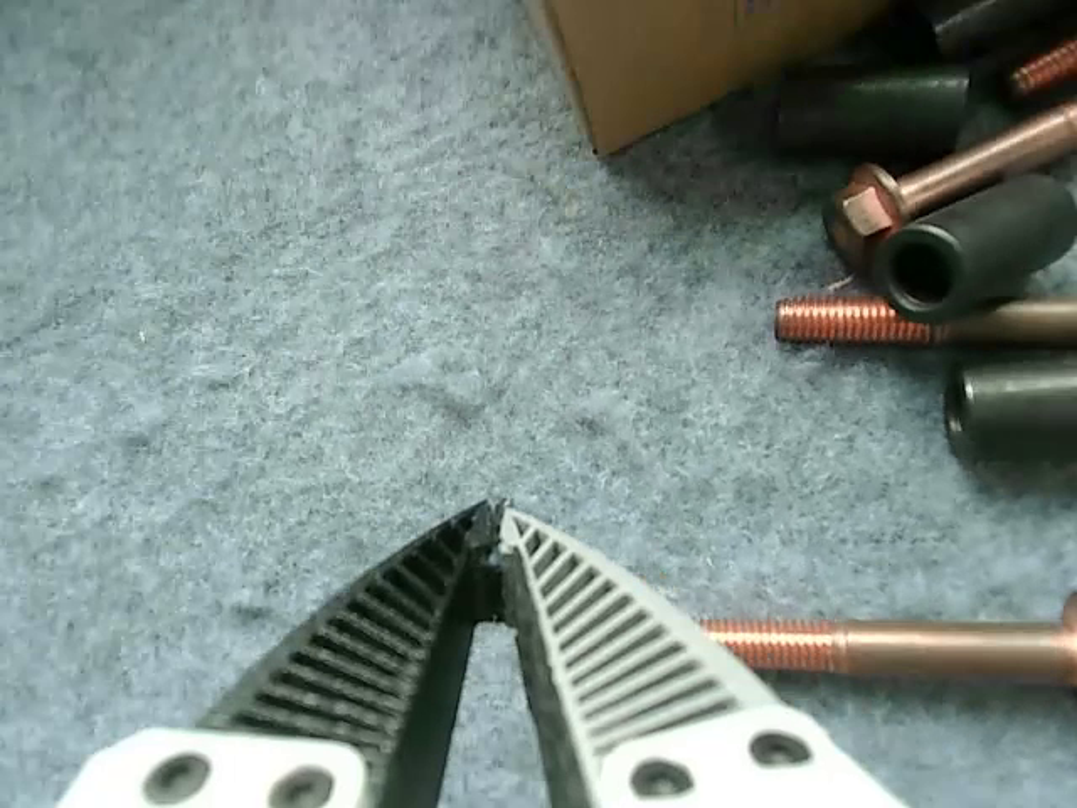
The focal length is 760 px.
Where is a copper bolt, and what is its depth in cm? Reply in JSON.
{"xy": [877, 202], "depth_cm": 14.1}
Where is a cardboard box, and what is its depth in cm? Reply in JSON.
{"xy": [645, 63], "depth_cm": 14.7}
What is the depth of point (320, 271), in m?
0.187
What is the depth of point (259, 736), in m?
0.077
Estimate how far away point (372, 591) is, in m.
0.105
